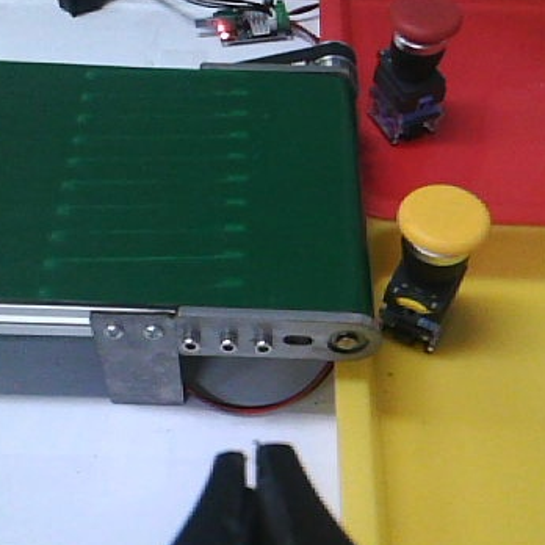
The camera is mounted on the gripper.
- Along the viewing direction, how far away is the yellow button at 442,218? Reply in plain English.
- The depth is 31.8 cm.
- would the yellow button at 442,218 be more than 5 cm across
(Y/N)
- N
